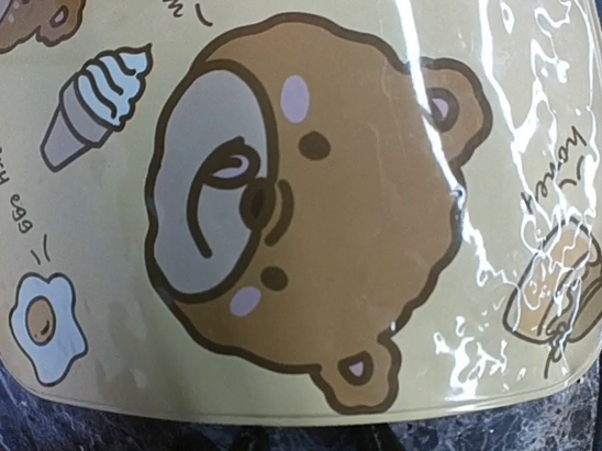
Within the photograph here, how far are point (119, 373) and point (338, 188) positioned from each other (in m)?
0.071

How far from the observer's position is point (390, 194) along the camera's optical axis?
0.075 meters

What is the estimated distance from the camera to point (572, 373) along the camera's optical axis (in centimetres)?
7.5

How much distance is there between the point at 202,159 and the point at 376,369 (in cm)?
5.9

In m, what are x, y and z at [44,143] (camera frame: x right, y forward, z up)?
(-0.066, 0.080, 0.021)

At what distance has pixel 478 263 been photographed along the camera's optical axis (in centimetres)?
7.5

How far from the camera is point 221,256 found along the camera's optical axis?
0.260 feet

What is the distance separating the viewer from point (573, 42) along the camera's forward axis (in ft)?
0.219

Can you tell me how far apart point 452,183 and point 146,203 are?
2.60 inches

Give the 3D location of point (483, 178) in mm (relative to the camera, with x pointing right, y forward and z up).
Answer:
(39, 73, 10)

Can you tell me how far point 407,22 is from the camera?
0.231 feet

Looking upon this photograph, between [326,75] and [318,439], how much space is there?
9.4cm

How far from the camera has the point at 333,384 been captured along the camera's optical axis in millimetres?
80

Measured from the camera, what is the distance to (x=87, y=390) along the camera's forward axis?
8.6cm

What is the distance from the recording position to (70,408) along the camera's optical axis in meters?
0.101

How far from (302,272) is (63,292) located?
0.063m

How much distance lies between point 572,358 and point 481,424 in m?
0.034

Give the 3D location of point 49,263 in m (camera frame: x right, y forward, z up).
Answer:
(-0.065, 0.083, -0.010)
